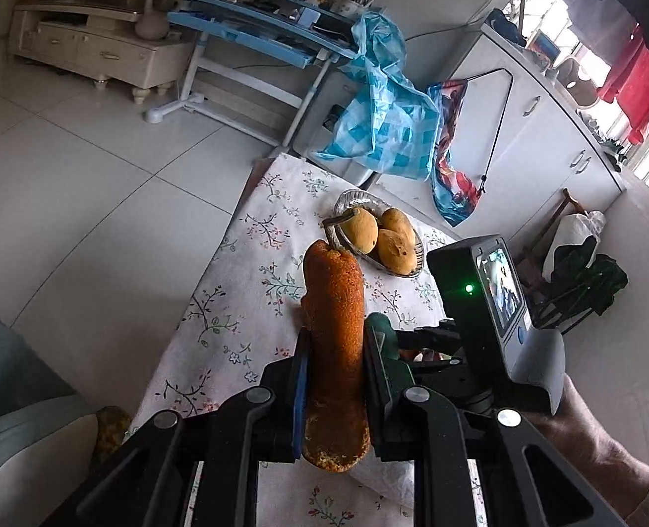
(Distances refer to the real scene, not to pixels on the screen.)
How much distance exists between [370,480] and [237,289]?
19.6 centimetres

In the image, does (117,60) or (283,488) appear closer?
(283,488)

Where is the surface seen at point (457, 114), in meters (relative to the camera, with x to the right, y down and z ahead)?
(0.540, -0.605, 1.052)

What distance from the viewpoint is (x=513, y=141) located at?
109.6 centimetres

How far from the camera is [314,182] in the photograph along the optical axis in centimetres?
43.4

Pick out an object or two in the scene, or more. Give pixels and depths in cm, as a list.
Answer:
- orange peel [336,334]: 10.2 cm

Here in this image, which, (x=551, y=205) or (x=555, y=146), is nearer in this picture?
(x=555, y=146)

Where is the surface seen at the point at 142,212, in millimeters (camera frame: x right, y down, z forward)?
(-548, -151, 790)

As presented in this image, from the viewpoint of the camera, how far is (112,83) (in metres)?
1.115

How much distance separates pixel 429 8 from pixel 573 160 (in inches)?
39.53

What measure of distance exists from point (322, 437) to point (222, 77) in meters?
1.609

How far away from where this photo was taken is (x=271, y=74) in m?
1.227

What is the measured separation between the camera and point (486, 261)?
0.160 meters

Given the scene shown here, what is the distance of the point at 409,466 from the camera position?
0.698 feet

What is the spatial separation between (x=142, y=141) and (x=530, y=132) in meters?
1.648

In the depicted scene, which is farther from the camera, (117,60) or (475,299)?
(117,60)

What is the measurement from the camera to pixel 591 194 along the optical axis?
1135 millimetres

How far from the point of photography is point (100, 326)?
1.762ft
